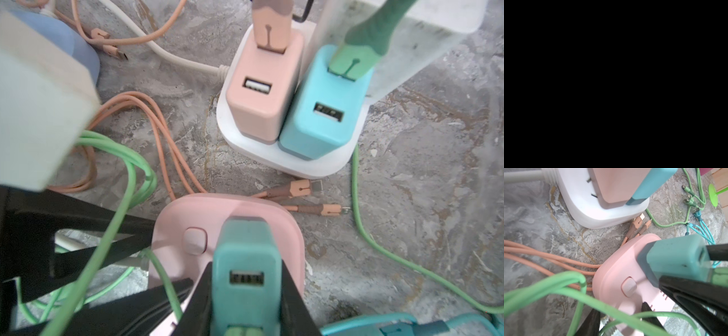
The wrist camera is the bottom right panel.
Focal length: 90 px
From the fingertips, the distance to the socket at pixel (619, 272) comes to 1.4in.
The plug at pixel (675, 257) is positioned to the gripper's right.
